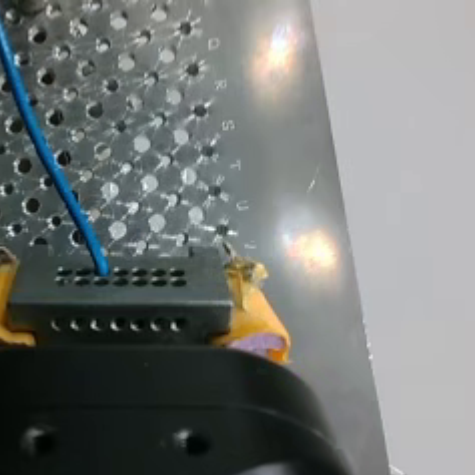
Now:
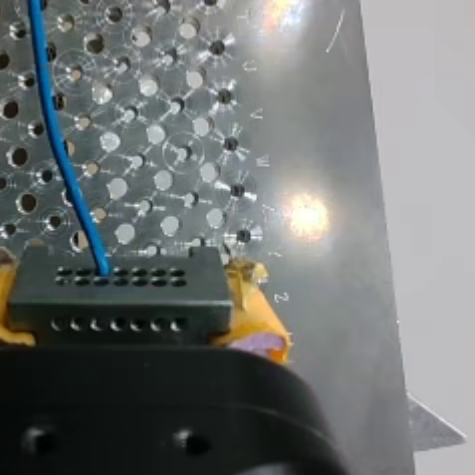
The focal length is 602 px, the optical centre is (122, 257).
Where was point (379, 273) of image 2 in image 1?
[366, 377]
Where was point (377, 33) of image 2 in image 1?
[355, 168]
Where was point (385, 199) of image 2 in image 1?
[369, 309]
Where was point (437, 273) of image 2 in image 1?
[418, 373]
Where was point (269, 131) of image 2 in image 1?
[264, 256]
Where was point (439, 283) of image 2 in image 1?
[421, 382]
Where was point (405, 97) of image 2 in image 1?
[382, 221]
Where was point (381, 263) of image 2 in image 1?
[367, 368]
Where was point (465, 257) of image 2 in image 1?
[443, 358]
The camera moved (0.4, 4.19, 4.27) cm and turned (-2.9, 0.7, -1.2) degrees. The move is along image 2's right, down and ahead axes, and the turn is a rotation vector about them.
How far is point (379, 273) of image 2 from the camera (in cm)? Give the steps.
Match in image 1: (366, 377)
Lens distortion: small
Corrected for the turn = (366, 377) rotated by (2.9, -0.7, 1.2) degrees = (353, 350)
Parallax in y = 350 - 273 = 77 px
Pixels from centre = 350 - 257 = 93 px
Depth = (focal length · move down - pixels from centre · move ahead) / parallax = (602 · 4.19 - 93 · 4.27) / 77 = (2522.38 - 397.11) / 77 = 2125.27 / 77 = 27.6 cm
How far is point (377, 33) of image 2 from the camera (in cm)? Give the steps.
Match in image 1: (355, 168)
Lens distortion: small
Corrected for the turn = (355, 168) rotated by (2.9, -0.7, 1.2) degrees = (351, 142)
Parallax in y = 142 - 33 = 109 px
Pixels from centre = 142 - 257 = -115 px
Depth = (focal length · move down - pixels from centre · move ahead) / parallax = (602 · 4.19 - (-115) · 4.27) / 109 = (2522.38 - (-491.05)) / 109 = 3013.43 / 109 = 27.6 cm
